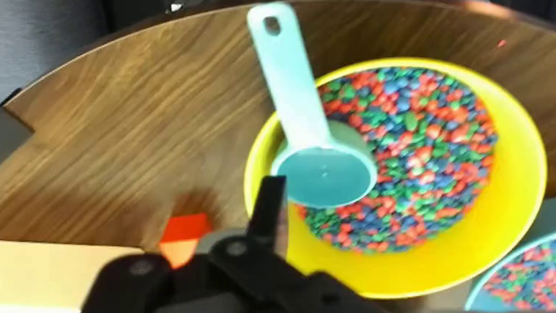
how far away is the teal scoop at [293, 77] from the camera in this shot 10.4 inches
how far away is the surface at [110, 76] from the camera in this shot 13.9 inches
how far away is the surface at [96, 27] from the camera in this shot 50.5 inches
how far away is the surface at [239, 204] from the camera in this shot 16.1 inches
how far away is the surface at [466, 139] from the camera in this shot 12.6 inches
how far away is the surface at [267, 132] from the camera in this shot 11.6 inches
